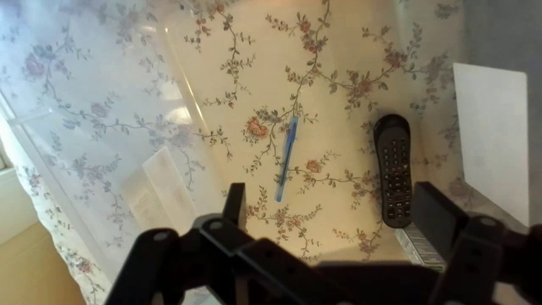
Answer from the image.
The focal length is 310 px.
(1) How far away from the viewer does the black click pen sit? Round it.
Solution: no black click pen visible
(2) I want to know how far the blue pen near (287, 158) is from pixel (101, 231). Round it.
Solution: 0.36 m
